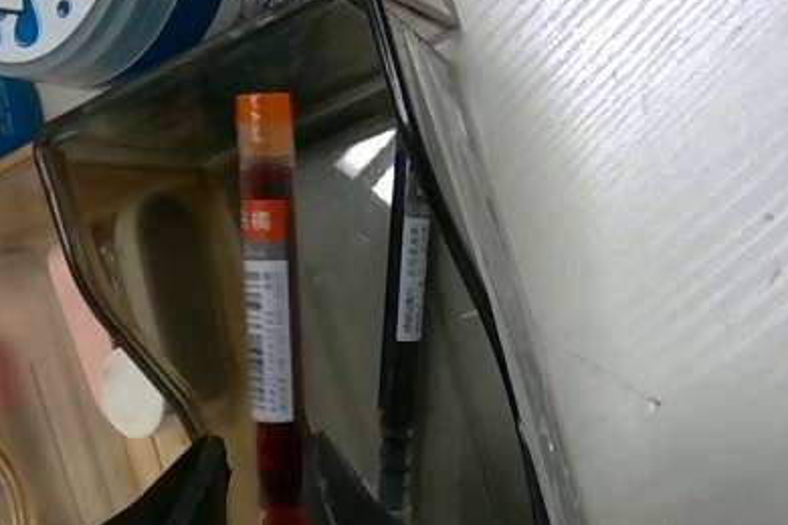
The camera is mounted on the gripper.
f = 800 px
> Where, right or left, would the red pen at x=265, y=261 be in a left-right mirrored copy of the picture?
right
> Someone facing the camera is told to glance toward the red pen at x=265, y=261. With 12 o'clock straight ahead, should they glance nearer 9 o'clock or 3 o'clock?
3 o'clock
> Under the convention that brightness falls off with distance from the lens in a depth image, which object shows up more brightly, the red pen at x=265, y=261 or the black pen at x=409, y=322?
the red pen
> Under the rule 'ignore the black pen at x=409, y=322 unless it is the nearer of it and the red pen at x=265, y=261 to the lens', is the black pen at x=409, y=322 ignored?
yes
